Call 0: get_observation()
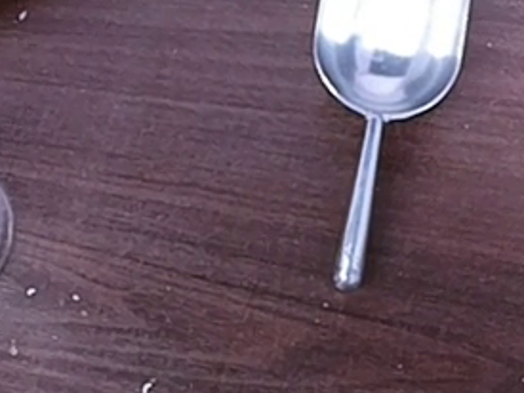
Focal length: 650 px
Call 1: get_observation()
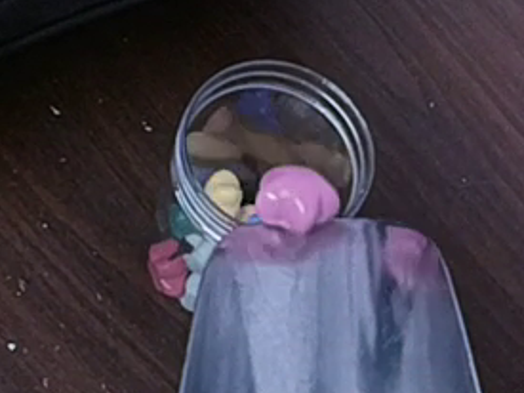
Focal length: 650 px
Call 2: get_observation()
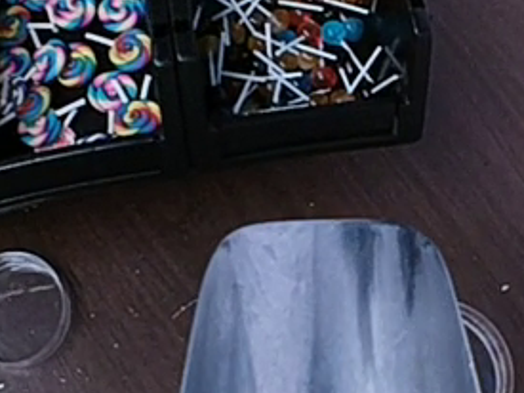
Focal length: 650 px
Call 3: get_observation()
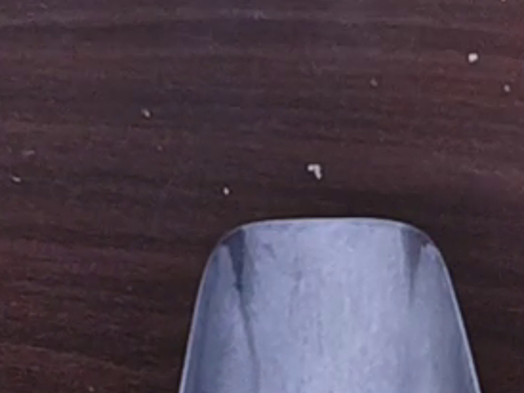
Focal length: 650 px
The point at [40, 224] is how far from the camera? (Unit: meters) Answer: 0.224m
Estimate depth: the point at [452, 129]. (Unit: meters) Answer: 0.236m
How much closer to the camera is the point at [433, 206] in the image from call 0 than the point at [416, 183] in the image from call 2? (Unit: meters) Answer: 0.157m
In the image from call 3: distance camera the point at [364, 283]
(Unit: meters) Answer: 0.171m
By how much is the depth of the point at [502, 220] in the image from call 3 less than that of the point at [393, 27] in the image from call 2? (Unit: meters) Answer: 0.111m
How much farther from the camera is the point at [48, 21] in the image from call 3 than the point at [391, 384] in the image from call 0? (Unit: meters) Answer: 0.049m
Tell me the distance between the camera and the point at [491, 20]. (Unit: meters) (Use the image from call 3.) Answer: 0.265m
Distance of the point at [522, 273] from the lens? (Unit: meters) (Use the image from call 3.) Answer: 0.206m
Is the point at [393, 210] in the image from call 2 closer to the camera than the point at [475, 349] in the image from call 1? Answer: no
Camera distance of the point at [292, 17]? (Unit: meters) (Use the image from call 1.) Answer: 0.371m
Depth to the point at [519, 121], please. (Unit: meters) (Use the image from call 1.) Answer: 0.387m
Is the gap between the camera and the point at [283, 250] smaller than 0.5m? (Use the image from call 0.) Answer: yes
